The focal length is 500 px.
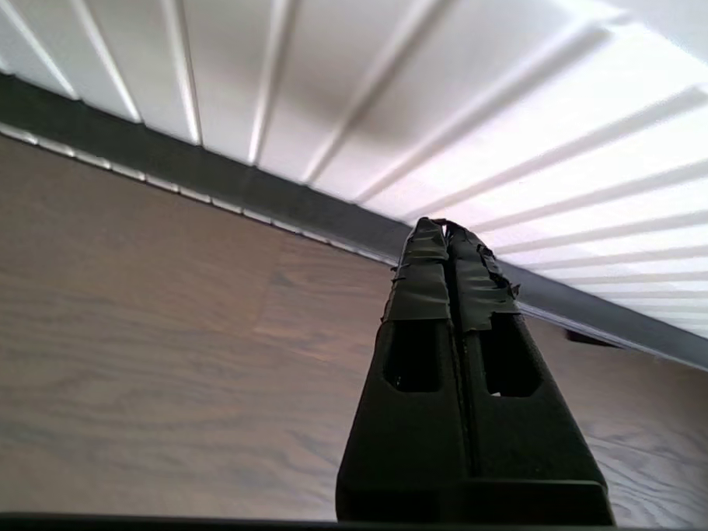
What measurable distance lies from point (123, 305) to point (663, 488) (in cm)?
62.8

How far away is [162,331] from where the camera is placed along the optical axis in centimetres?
44.6

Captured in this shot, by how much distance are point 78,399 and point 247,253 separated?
0.180m

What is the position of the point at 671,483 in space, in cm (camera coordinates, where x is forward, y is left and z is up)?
(57.6, -38.6, -26.7)

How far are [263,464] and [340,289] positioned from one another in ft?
0.566

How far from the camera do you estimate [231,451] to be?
455 millimetres

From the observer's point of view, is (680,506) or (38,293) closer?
(38,293)

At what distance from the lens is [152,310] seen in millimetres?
445

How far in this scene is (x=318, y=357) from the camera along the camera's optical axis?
1.560ft

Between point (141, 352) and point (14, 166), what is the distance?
0.590 ft

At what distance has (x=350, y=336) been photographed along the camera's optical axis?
0.484 meters

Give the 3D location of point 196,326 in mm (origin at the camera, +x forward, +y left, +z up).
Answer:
(452, 137, -53)

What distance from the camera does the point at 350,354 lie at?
0.483 m

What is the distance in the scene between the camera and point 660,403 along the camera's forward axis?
1.881ft

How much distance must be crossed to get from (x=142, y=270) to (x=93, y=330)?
61 millimetres

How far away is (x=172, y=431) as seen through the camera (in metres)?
0.444

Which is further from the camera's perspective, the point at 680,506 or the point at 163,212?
the point at 680,506

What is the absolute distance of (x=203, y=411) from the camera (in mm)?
450

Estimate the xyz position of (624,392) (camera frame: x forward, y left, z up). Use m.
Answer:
(0.560, -0.317, -0.149)

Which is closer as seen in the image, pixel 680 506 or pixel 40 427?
pixel 40 427
